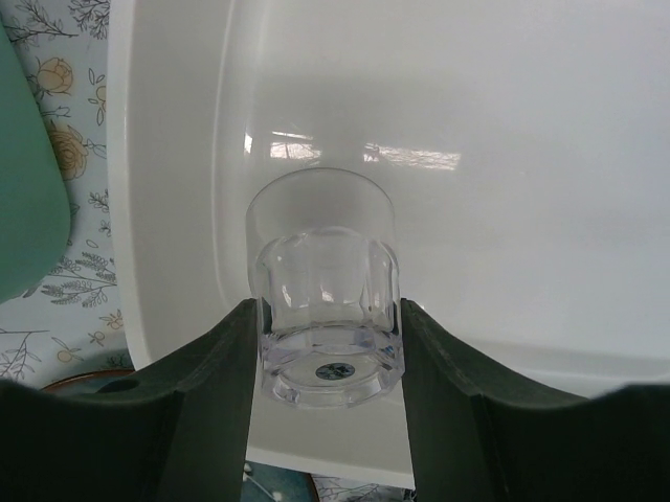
The scene depth at pixel 96,245 is 23.2 cm.
Of the two, pixel 223,384 and pixel 224,283, the one nearest the camera is pixel 223,384.
The distance from the camera to pixel 481,235 comes out to 22.9 cm.
Pixel 261,48 is at a depth of 20.1 cm.
